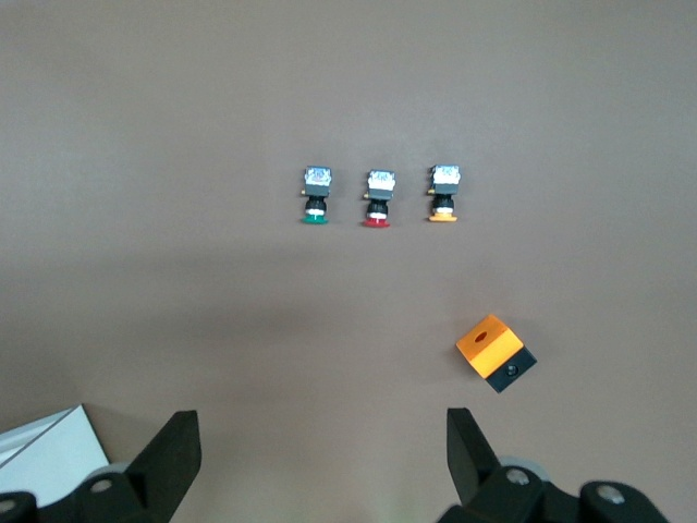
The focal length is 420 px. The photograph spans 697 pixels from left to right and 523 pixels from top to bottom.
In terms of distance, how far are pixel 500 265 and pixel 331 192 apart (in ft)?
0.898

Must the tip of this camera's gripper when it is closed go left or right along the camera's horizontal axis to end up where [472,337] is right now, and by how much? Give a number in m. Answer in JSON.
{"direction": "right", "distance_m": 0.192}

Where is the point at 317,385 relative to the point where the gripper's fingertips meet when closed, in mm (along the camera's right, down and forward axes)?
(-42, 131, 495)

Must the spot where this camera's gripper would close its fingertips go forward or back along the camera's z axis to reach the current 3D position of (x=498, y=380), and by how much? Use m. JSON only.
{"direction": "forward", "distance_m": 0.417}

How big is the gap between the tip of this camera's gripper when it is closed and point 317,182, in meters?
0.452

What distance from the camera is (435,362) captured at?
2.149 ft

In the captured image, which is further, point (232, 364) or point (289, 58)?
point (232, 364)

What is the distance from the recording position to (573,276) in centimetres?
63.4

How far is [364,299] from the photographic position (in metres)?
0.637

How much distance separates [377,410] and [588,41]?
2.029ft

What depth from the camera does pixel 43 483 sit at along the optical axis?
544mm

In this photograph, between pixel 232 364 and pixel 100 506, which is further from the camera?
pixel 232 364

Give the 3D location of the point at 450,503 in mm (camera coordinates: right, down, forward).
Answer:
(166, 402, 697)

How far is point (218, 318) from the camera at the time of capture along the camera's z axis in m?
0.639

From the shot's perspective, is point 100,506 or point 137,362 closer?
point 100,506

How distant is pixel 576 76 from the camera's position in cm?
58.6

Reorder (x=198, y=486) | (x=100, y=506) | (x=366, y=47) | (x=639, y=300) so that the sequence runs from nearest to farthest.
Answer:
(x=100, y=506)
(x=366, y=47)
(x=639, y=300)
(x=198, y=486)

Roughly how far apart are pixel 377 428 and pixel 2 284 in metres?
0.612

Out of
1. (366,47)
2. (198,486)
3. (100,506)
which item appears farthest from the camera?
(198,486)

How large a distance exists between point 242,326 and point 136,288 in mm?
168

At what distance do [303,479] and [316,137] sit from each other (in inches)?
21.29

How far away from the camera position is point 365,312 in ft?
2.101

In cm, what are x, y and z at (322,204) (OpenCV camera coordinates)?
(-3.9, -8.3, 59.2)

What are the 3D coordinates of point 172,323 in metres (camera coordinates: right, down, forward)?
(-0.272, 0.091, 0.639)

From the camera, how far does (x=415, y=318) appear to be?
0.643m

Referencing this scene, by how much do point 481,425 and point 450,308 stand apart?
0.665 feet

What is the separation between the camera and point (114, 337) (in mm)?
642
